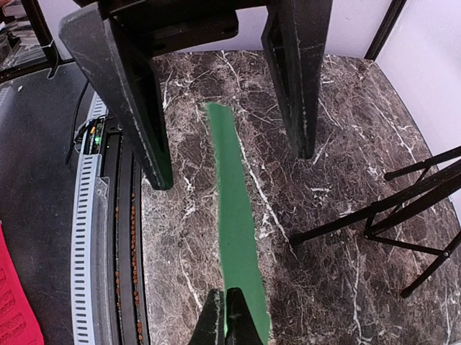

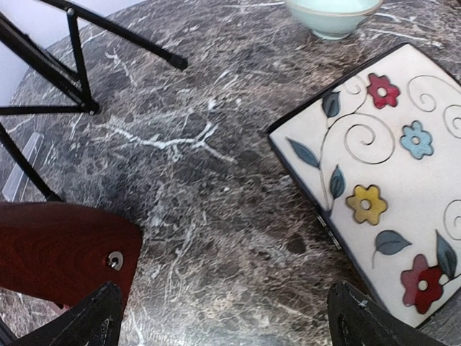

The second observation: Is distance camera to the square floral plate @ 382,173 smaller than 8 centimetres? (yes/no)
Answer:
no
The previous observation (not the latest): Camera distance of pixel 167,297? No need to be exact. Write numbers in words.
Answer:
thirty-three centimetres
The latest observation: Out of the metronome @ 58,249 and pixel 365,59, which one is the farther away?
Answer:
pixel 365,59
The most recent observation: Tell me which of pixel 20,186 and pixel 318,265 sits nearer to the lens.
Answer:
pixel 318,265
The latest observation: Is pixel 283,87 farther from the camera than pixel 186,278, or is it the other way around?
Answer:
pixel 283,87
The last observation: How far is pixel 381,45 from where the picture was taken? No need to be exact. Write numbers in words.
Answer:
twenty-three centimetres
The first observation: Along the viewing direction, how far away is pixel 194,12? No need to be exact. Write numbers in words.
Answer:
ten centimetres
